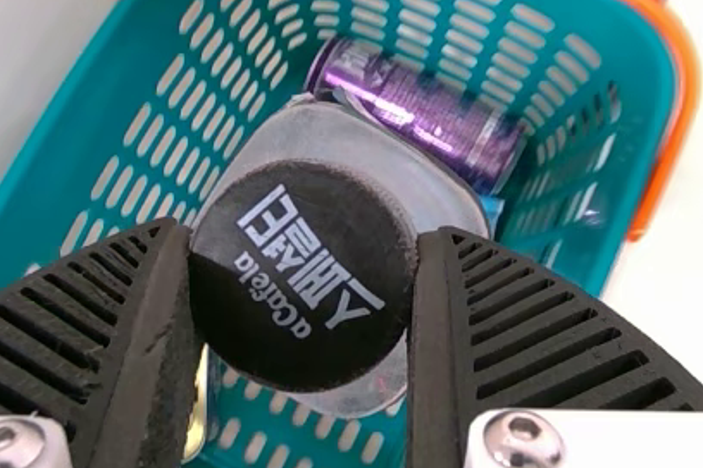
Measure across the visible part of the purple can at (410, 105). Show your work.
Real size ≈ 15.3 cm
Opposite edges: (319, 52), (514, 166)
Size in pixels = sqrt((514 - 319)^2 + (166 - 52)^2) = 226 px
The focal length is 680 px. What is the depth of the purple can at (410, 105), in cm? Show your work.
Depth = focal length * real size / size in pixels = 680 * 15.3 / 226 = 46.0 cm
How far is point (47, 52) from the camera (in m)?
0.373
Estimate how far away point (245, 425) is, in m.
0.463
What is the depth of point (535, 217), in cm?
40.4
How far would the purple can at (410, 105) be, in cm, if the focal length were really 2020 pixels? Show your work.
Depth = focal length * real size / size in pixels = 2020 * 15.3 / 226 = 136.8 cm
